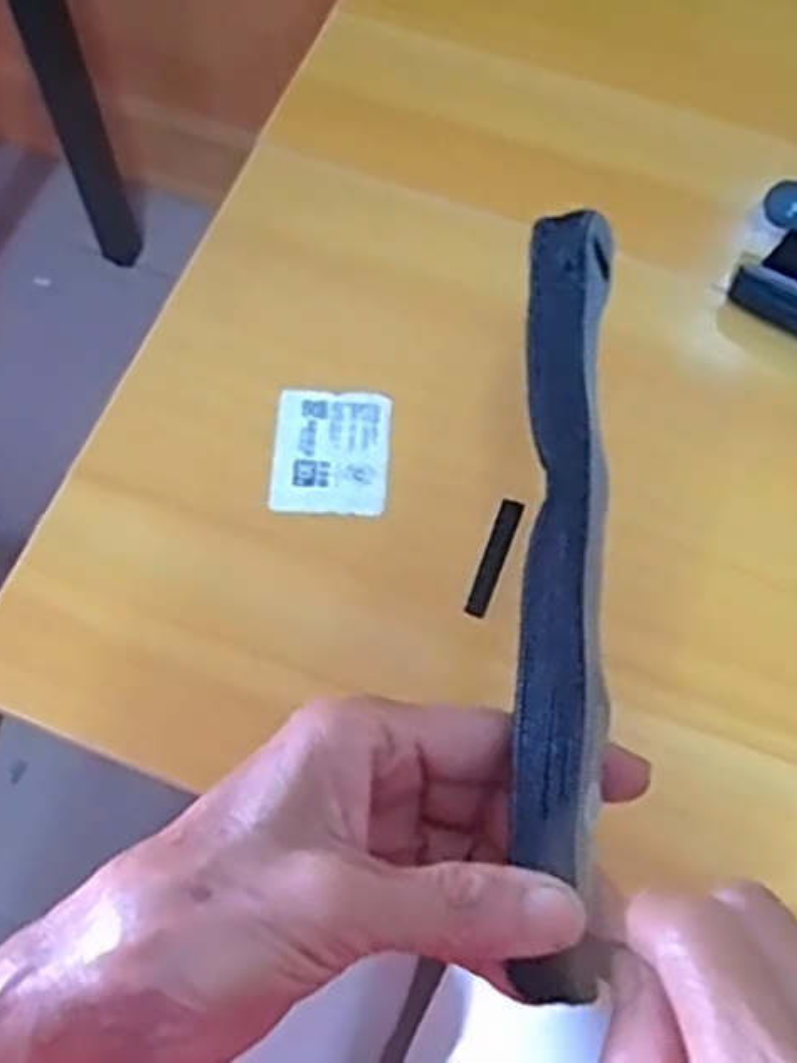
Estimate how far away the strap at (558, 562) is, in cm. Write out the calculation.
Edges: (577, 210), (548, 1006)
True size ≈ 19.7 cm
Size in the image = sqrt((577 - 548)^2 + (1006 - 210)^2) = 797 px
Focal length ≈ 1140 px
Distance from the camera = focal length * true size / size in the image = 1140 * 19.7 / 797 = 28.2 cm
